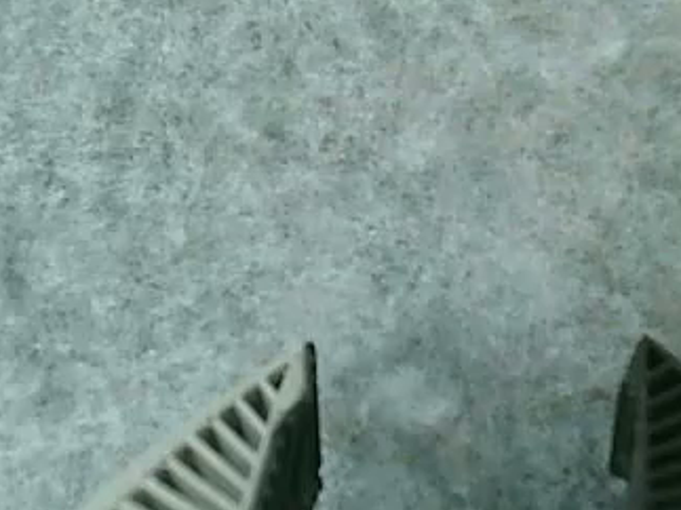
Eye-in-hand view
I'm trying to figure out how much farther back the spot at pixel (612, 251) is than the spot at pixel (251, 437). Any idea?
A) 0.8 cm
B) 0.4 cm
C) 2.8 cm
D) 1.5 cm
C)
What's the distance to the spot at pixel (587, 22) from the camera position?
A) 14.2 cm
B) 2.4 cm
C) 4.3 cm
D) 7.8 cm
A)
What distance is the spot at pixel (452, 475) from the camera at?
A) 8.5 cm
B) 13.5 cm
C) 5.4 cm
B)
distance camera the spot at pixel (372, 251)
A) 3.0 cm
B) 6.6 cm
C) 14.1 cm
C)
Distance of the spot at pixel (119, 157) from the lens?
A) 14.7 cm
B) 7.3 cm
A)
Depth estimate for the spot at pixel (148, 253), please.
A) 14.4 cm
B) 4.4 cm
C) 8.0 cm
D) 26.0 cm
A)
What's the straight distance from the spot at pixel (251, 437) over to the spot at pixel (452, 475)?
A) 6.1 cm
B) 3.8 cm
B)
